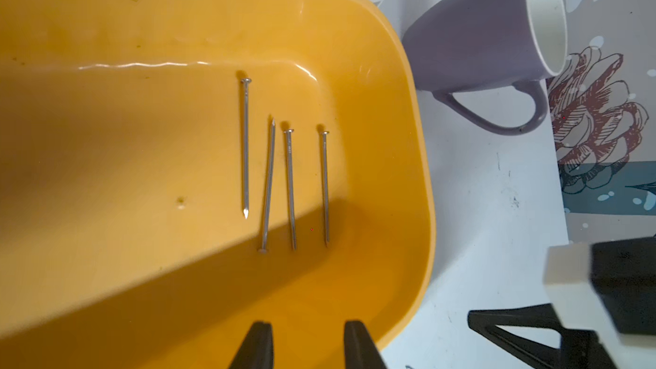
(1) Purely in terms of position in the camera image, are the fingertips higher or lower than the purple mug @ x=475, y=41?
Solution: lower
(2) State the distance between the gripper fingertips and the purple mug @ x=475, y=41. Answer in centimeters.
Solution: 21.5 cm
